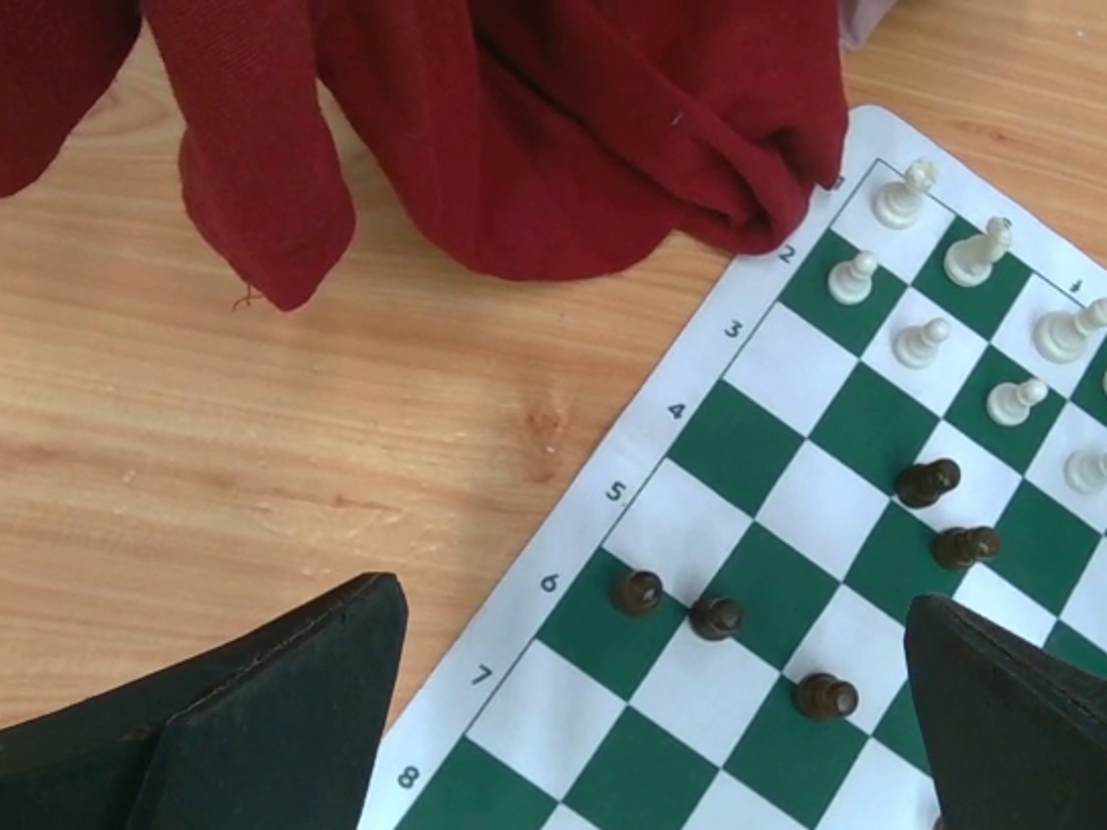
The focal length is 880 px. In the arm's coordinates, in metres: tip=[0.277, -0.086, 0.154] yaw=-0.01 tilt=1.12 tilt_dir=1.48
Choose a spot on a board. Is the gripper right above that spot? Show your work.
Board: at (629, 822)
Spot straight below the gripper: (585, 656)
Offset right in the picture ≈ 0.017 m
Offset up in the picture ≈ -0.052 m
Picture right, in the arm's axes = (cos(yaw), sin(yaw)) = (cos(-0.01), sin(-0.01)) = (1.000, -0.010)
Picture up, in the arm's axes = (-sin(yaw), cos(yaw)) = (0.010, 1.000)
Move = offset right × picture right + offset up × picture up = 0.017 × (1.000, -0.010) + (-0.052) × (0.010, 1.000) = (0.016, -0.052) m
Goal = tip + move = (0.277, -0.086) + (0.016, -0.052) = (0.293, -0.138) m
Distance to move = √(0.016² + (-0.052)²) = 0.054 m
Lined up (within 0.02 m)? 0.054 ≥ 0.02, so no
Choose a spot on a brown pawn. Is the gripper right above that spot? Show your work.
Brown pawn: at (827, 700)
Spot straight below the gripper: (585, 656)
Offset right in the picture ≈ 0.073 m
Offset up in the picture ≈ -0.013 m
Picture right, in the arm's axes = (cos(yaw), sin(yaw)) = (cos(-0.01), sin(-0.01)) = (1.000, -0.010)
Picture up, in the arm's axes = (-sin(yaw), cos(yaw)) = (0.010, 1.000)
Move = offset right × picture right + offset up × picture up = 0.073 × (1.000, -0.010) + (-0.013) × (0.010, 1.000) = (0.073, -0.014) m
Goal = tip + move = (0.277, -0.086) + (0.073, -0.014) = (0.350, -0.100) m
Distance to move = √(0.073² + (-0.014)²) = 0.074 m
Lined up (within 0.02 m)? 0.074 ≥ 0.02, so no
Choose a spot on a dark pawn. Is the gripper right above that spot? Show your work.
Dark pawn: at (965, 548)
Spot straight below the gripper: (585, 656)
Offset right in the picture ≈ 0.124 m
Offset up in the picture ≈ 0.037 m
Picture right, in the arm's axes = (cos(yaw), sin(yaw)) = (cos(-0.01), sin(-0.01)) = (1.000, -0.010)
Picture up, in the arm's axes = (-sin(yaw), cos(yaw)) = (0.010, 1.000)
Move = offset right × picture right + offset up × picture up = 0.124 × (1.000, -0.010) + 0.037 × (0.010, 1.000) = (0.124, 0.036) m
Goal = tip + move = (0.277, -0.086) + (0.124, 0.036) = (0.401, -0.050) m
Distance to move = √(0.124² + 0.036²) = 0.129 m
Lined up (within 0.02 m)? 0.129 ≥ 0.02, so no
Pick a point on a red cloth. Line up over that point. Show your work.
Red cloth: at (583, 127)
Spot straight below the gripper: (585, 656)
Offset right in the picture ≈ -0.010 m
Offset up in the picture ≈ 0.178 m
Picture right, in the arm's axes = (cos(yaw), sin(yaw)) = (cos(-0.01), sin(-0.01)) = (1.000, -0.010)
Picture up, in the arm's axes = (-sin(yaw), cos(yaw)) = (0.010, 1.000)
Move = offset right × picture right + offset up × picture up = -0.010 × (1.000, -0.010) + 0.178 × (0.010, 1.000) = (-0.008, 0.178) m
Goal = tip + move = (0.277, -0.086) + (-0.008, 0.178) = (0.269, 0.092) m
Distance to move = √((-0.008)² + 0.178²) = 0.178 m
Lined up already (within 0.02 m)? 0.178 ≥ 0.02, so no
